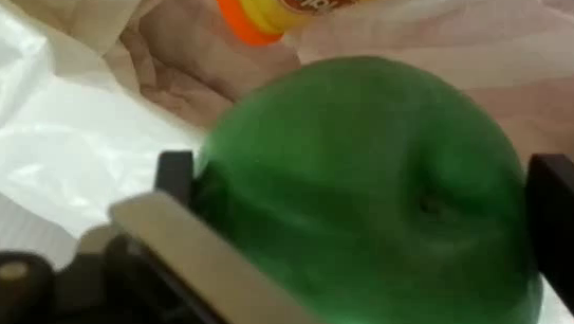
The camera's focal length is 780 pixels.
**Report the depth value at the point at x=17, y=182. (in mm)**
254 mm.

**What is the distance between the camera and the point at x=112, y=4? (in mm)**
304 mm.

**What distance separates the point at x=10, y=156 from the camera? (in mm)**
240 mm.

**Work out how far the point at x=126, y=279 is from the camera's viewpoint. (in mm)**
114 mm.

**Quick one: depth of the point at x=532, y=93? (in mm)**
324 mm.

